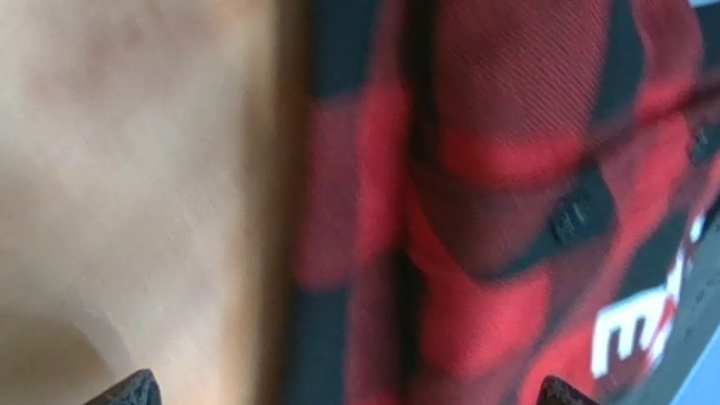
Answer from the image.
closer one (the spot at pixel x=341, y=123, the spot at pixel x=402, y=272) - The spot at pixel x=341, y=123
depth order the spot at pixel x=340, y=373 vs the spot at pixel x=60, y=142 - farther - The spot at pixel x=340, y=373
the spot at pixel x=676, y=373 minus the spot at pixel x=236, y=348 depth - 31.6 centimeters
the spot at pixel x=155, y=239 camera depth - 14.8 centimeters
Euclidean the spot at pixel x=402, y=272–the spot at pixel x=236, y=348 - 4.4 centimeters
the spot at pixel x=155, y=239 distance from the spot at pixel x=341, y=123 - 4.4 centimeters
